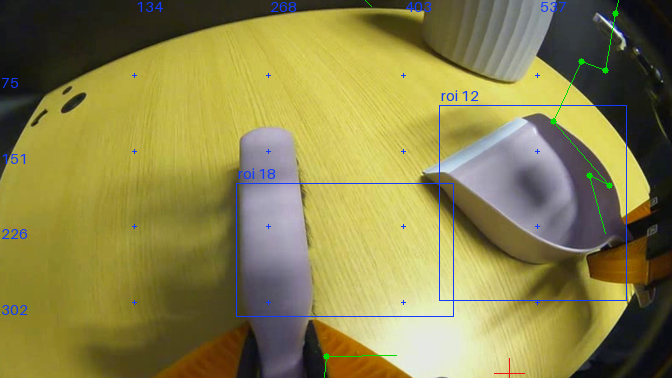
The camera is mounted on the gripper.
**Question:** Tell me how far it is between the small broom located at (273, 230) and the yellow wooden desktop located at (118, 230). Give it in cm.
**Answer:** 14.9 cm

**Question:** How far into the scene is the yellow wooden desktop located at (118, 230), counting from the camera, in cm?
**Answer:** 16.3 cm

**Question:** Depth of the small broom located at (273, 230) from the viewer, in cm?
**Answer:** 11.8 cm

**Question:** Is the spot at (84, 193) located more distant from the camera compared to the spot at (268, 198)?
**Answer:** yes

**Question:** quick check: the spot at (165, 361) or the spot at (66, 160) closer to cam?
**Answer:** the spot at (165, 361)

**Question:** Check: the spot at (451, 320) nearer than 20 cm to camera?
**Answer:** yes

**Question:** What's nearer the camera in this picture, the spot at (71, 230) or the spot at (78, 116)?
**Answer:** the spot at (71, 230)

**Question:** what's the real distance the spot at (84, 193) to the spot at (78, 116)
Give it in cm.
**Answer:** 16.5 cm

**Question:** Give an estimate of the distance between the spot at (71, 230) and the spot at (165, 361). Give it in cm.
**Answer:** 15.9 cm

